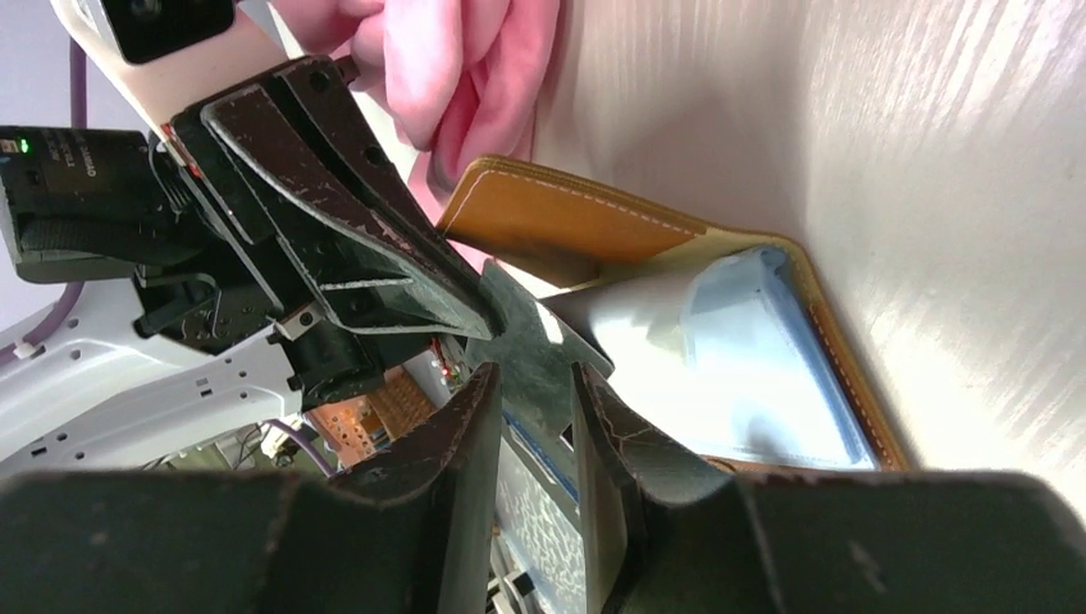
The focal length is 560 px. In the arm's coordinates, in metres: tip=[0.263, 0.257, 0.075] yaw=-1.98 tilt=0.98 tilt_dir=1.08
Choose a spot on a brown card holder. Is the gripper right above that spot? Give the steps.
Brown card holder: at (575, 230)
Spot straight below the gripper: (689, 286)
Offset right in the image ≈ -0.038 m
Offset up in the image ≈ 0.004 m
Image right, in the arm's axes = (cos(yaw), sin(yaw)) = (cos(-1.98), sin(-1.98)) = (-0.398, -0.917)
Image up, in the arm's axes = (-sin(yaw), cos(yaw)) = (0.917, -0.398)
Move = offset right × image right + offset up × image up = -0.038 × (-0.398, -0.917) + 0.004 × (0.917, -0.398) = (0.019, 0.033) m
New position = tip + move = (0.263, 0.257) + (0.019, 0.033) = (0.282, 0.290) m
Length of the move = √(0.019² + 0.033²) = 0.038 m
Lined up (within 0.02 m)? 0.038 ≥ 0.02, so no
